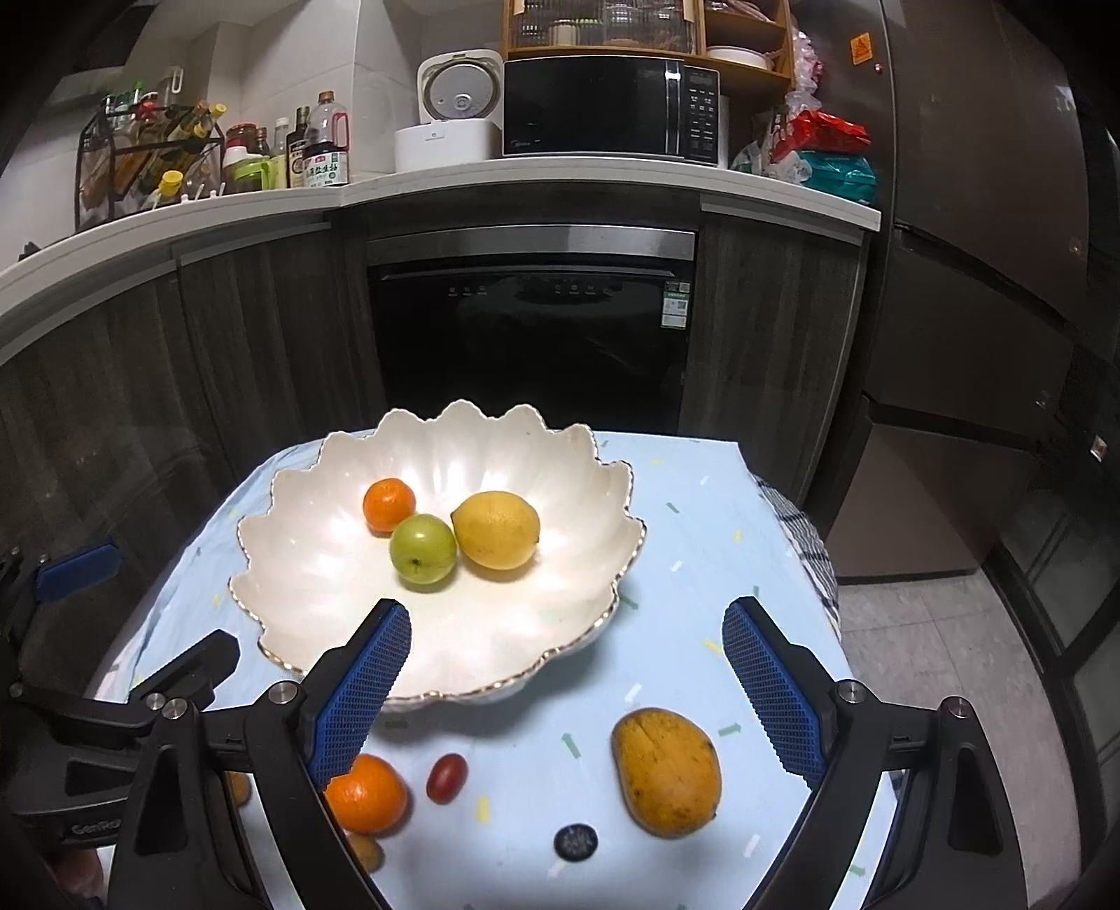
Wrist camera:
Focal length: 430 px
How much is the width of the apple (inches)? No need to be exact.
2 inches
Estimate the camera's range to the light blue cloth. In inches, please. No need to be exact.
8 inches
